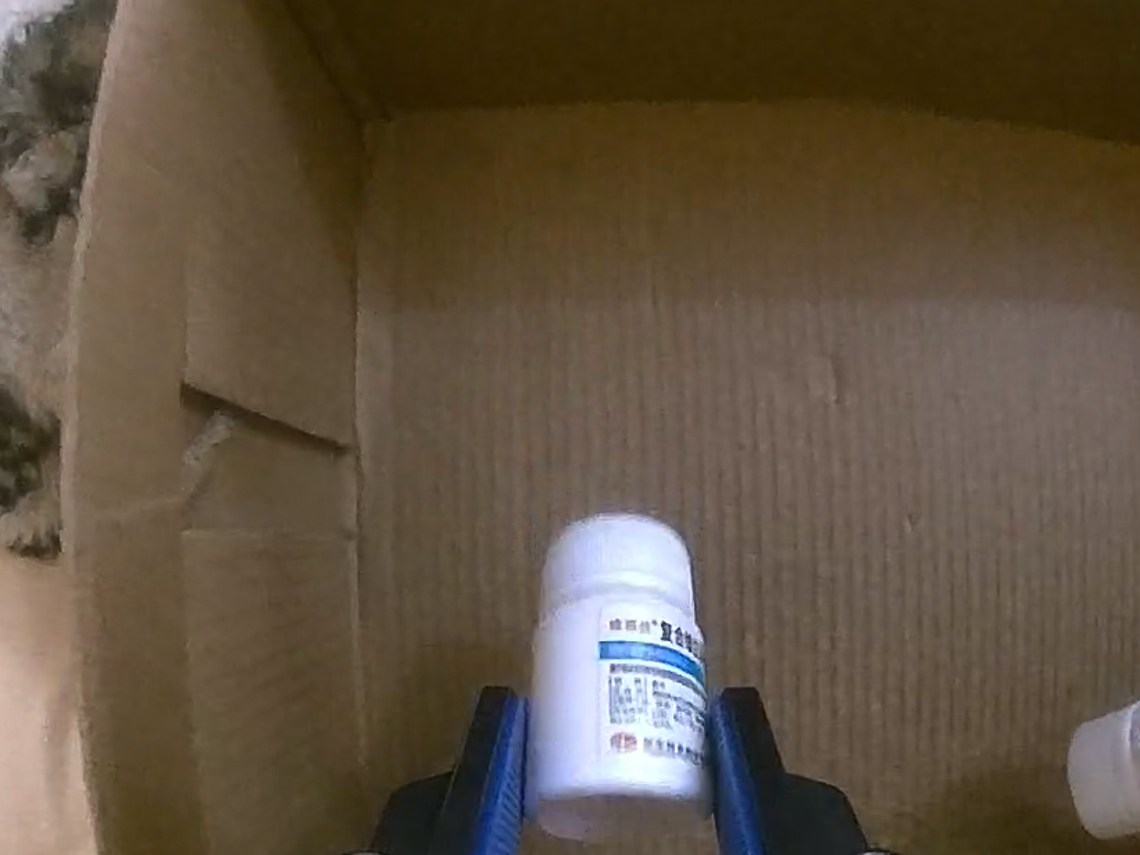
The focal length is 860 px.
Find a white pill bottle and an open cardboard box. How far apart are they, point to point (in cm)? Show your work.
White pill bottle: pixel (621, 682), depth ≈ 11.0 cm
Open cardboard box: pixel (906, 2), depth ≈ 13.9 cm
Difference across the image ≈ 13.0 cm
Depth difference = 13.9 − 11.0 = 2.9 cm
Distance = √(difference across the image² + depth difference²) = √(13.0² + 2.9²) = 13.3 cm
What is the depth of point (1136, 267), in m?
0.19
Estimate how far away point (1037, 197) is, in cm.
18.7
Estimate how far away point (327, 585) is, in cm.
15.9
